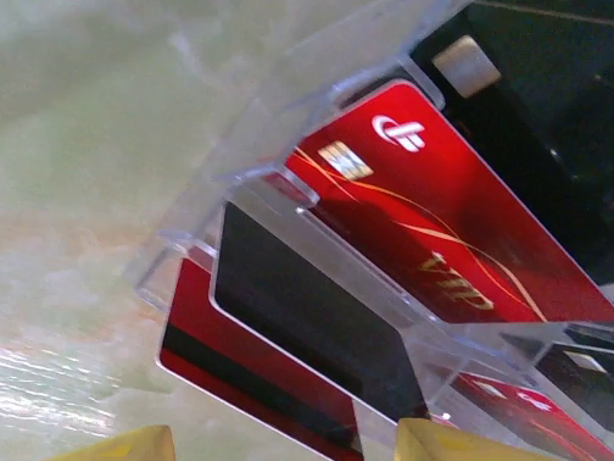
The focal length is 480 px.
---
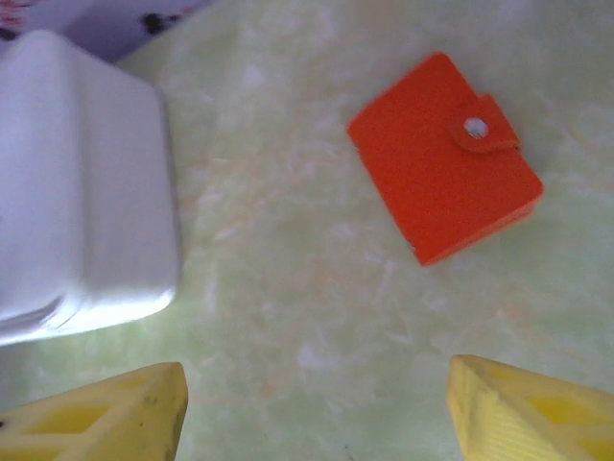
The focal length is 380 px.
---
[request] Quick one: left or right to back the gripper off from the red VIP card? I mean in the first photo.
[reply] right
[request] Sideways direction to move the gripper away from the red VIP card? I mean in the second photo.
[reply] left
